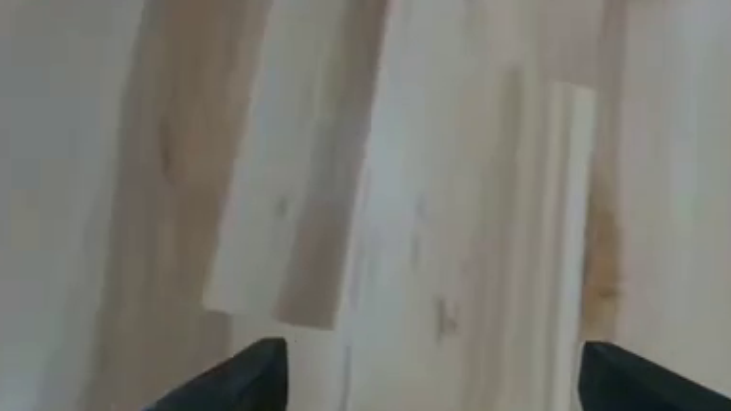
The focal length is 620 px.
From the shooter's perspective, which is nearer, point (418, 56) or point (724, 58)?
point (418, 56)

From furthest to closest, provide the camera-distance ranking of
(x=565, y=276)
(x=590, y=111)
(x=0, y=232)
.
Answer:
(x=590, y=111) > (x=565, y=276) > (x=0, y=232)

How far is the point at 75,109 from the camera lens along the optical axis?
0.228m

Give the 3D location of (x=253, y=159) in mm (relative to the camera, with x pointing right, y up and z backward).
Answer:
(-41, 16, -232)

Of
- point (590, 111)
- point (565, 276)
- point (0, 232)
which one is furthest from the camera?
point (590, 111)

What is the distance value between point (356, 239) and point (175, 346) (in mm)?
73

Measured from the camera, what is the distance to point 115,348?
20.6 cm

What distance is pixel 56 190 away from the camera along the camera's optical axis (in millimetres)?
219

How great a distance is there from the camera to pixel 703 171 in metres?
0.257

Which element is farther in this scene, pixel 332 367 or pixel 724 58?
pixel 724 58

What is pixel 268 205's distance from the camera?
228mm

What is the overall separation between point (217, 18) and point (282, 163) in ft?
0.205

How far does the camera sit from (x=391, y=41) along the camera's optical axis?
0.829 feet

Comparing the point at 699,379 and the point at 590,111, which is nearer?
the point at 699,379

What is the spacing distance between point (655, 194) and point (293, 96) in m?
0.151

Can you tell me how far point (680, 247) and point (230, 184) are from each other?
0.588 ft

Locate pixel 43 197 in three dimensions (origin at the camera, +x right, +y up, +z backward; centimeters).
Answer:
(-11.0, 0.2, -21.7)

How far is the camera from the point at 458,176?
0.790 ft

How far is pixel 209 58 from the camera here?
240 mm

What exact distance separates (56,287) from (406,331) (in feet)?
0.395

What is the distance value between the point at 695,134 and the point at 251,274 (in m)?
0.193

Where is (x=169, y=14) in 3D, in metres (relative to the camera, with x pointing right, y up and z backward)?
(-0.073, 0.071, -0.243)

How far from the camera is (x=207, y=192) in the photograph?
0.741ft
